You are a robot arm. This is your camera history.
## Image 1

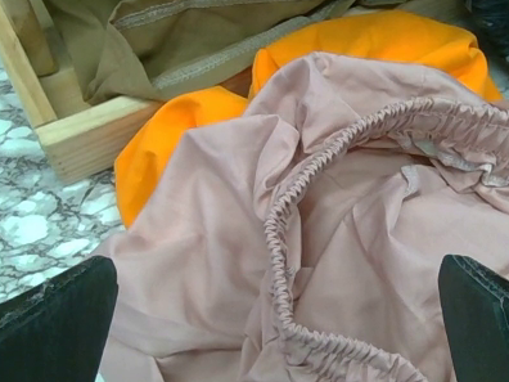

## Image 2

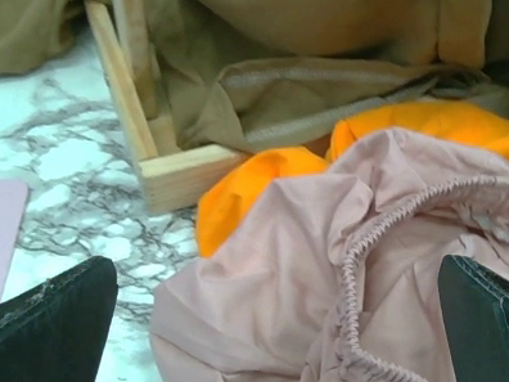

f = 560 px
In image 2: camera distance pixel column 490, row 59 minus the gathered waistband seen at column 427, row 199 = 13 centimeters
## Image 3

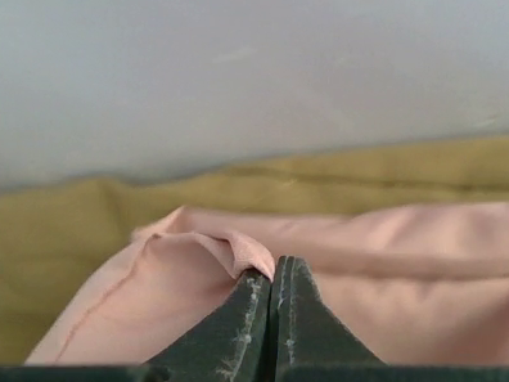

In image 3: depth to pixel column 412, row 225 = 19 centimeters
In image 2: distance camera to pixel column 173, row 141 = 49 centimeters
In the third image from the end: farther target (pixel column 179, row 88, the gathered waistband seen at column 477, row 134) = Pixel column 179, row 88
